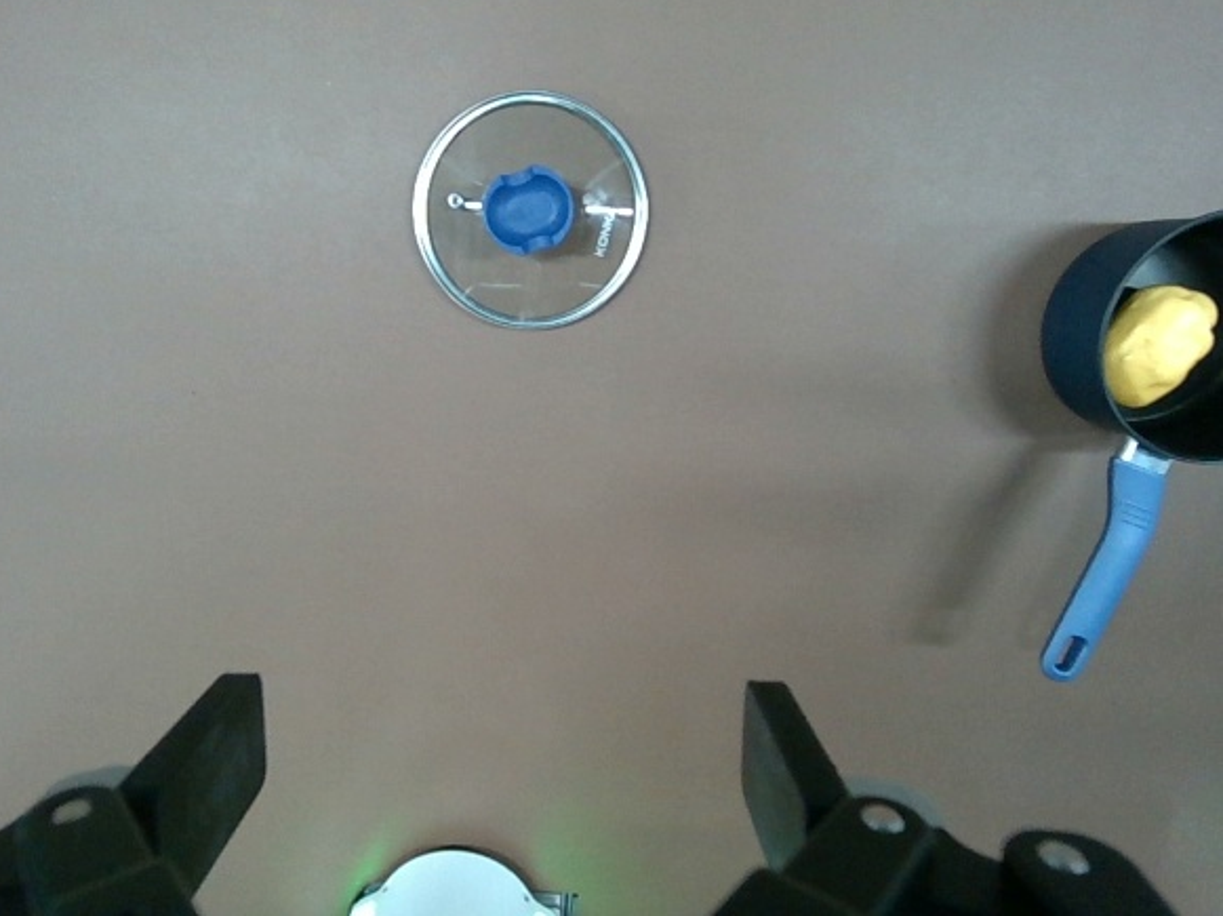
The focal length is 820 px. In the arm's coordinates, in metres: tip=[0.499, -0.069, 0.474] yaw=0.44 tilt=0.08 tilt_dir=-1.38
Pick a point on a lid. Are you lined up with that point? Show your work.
Lid: pixel (531, 211)
Where the gripper would land: (554, 398)
Offset right in the image ≈ -0.011 m
Offset up in the image ≈ 0.138 m
Image right, in the arm's axes = (cos(yaw), sin(yaw)) = (cos(0.44), sin(0.44)) = (0.905, 0.426)
Image up, in the arm's axes = (-sin(yaw), cos(yaw)) = (-0.426, 0.905)
Move = offset right · image right + offset up · image up = -0.011 · (0.905, 0.426) + 0.138 · (-0.426, 0.905) = (-0.069, 0.120) m
Goal = tip + move = (0.499, -0.069) + (-0.069, 0.120) = (0.430, 0.051) m
Distance to move = √((-0.069)² + 0.120²) = 0.138 m
Lined up (within 0.02 m)? 0.138 ≥ 0.02, so no
